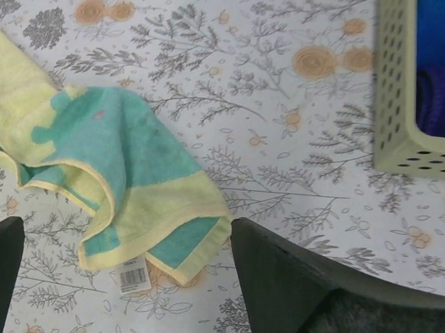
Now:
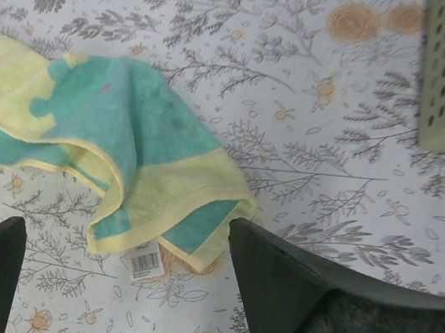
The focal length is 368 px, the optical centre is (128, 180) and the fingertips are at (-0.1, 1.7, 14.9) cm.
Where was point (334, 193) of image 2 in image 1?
[304, 210]
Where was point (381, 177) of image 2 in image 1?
[344, 196]
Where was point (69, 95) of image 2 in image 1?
[69, 123]
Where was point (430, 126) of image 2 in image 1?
[381, 150]
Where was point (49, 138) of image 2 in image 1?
[48, 160]
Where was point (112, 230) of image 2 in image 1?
[102, 246]
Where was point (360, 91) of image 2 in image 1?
[323, 121]
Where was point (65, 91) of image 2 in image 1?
[65, 120]
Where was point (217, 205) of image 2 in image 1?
[199, 223]
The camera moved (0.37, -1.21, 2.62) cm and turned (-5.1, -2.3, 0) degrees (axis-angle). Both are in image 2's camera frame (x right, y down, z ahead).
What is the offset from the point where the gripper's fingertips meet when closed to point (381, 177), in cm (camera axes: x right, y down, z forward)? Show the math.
Match in image 1: (344, 196)
Lens distortion: small
With the camera's turn undone = (344, 196) rotated by (5.1, 2.3, 0) degrees = (364, 163)
Parallax in x = 364 - 381 = -17 px
Pixels from centre = 364 - 128 = 236 px
Depth = (focal length · move right - pixels from centre · move ahead) / parallax = (368 · 0.37 - 236 · 2.62) / (-17) = (136.16 - 618.32) / (-17) = -482.16 / (-17) = 28.4 cm
Right of the camera ≈ 19.8 cm
Down from the camera ≈ -0.2 cm
From the fingertips = (right, down, depth) - fingertips = (19.8, -0.2, 28.4) - (-0.1, 1.7, 14.9) = (19.9, -1.9, 13.5) cm
Between the fingers? no
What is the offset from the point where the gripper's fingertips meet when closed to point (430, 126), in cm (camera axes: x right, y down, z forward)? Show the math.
Match in image 1: (381, 150)
Lens distortion: small
With the camera's turn undone = (381, 150) rotated by (5.1, 2.3, 0) degrees = (407, 115)
Parallax in x = 407 - 430 = -23 px
Pixels from centre = 407 - 128 = 279 px
Depth = (focal length · move right - pixels from centre · move ahead) / parallax = (368 · 0.37 - 279 · 2.62) / (-23) = (136.16 - 730.98) / (-23) = -594.82 / (-23) = 25.9 cm
Right of the camera ≈ 21.5 cm
Down from the camera ≈ -3.9 cm
From the fingertips = (right, down, depth) - fingertips = (21.5, -3.9, 25.9) - (-0.1, 1.7, 14.9) = (21.6, -5.6, 11.0) cm
Between the fingers? no
